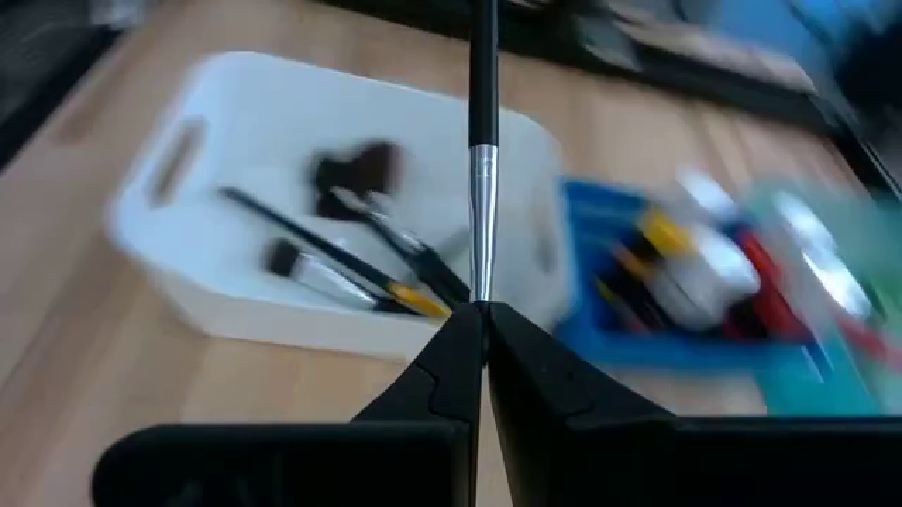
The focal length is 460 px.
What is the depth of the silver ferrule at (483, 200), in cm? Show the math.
True span ≈ 3.9 cm
Opposite edges: (483, 145), (483, 300)
Apparent span = 300 - 145 = 155 px
Distance from the camera = focal length × true span / apparent span = 460 × 3.9 / 155 = 11.6 cm
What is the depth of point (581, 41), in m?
0.477
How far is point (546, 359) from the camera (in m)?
0.077
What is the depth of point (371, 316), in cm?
22.2
